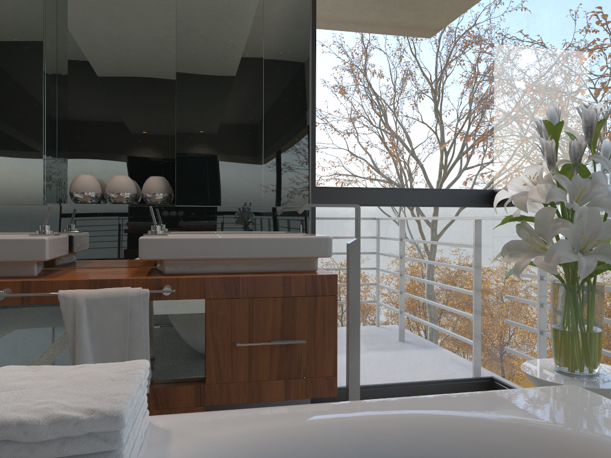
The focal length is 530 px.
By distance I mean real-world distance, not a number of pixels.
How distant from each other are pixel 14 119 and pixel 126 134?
486mm

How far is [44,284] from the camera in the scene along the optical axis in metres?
1.84

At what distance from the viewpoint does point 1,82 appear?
2.21 meters

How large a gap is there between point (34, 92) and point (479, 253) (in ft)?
21.5

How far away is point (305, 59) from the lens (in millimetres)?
2515

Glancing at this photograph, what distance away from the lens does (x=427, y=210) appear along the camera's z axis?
522 cm

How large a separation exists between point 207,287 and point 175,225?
1.74 ft

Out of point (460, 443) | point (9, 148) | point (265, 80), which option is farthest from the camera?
point (265, 80)

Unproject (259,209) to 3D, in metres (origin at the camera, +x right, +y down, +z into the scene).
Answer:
(-0.22, -0.07, 2.47)

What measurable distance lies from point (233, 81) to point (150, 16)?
1.87ft

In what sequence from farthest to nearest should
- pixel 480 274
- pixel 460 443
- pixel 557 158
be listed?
1. pixel 480 274
2. pixel 557 158
3. pixel 460 443

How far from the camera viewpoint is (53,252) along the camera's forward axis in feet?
6.49

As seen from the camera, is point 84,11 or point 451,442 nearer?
point 451,442

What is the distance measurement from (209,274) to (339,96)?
343 cm

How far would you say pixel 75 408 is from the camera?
0.80 meters

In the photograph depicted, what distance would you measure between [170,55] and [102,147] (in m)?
0.55

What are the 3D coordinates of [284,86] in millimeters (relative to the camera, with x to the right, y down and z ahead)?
(-97, -646, 2494)

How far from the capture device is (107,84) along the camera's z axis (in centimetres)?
253

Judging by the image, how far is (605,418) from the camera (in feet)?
3.63

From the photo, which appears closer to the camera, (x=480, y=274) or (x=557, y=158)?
(x=557, y=158)

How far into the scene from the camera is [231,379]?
6.51 feet

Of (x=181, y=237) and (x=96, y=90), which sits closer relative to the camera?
(x=181, y=237)

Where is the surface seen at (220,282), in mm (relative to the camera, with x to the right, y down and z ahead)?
(-317, 221, 1974)
